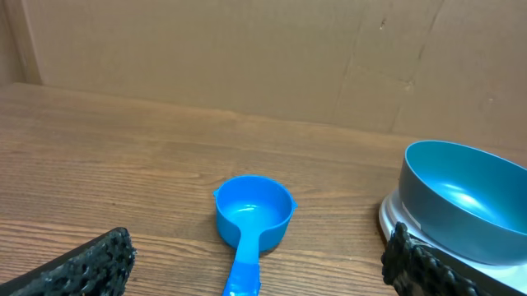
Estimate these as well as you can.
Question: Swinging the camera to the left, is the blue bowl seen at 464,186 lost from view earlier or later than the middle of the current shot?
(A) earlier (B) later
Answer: (A)

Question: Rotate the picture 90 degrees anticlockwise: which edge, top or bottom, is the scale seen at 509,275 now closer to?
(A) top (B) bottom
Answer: (A)

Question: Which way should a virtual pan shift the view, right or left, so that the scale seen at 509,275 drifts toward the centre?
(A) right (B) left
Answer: (A)

